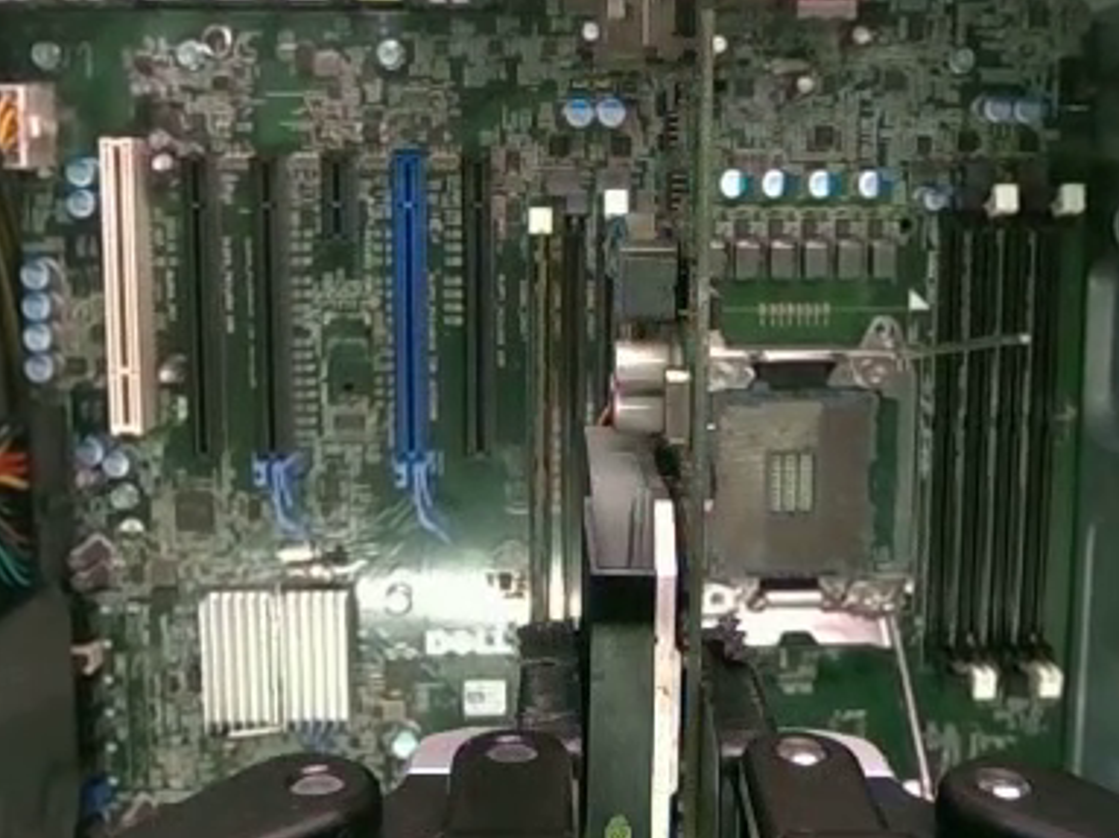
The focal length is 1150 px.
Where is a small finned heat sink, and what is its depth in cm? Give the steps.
Location: (279, 655)
Opposite edges: (200, 659), (349, 659)
Apparent size = 349 - 200 = 149 px
Real size ≈ 4.5 cm
Distance from the camera = focal length * real size / apparent size = 1150 * 4.5 / 149 = 34.7 cm
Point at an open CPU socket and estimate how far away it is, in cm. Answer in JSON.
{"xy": [801, 465], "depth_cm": 35.3}
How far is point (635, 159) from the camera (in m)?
0.344
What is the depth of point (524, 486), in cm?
35.0
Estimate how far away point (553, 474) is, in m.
0.349
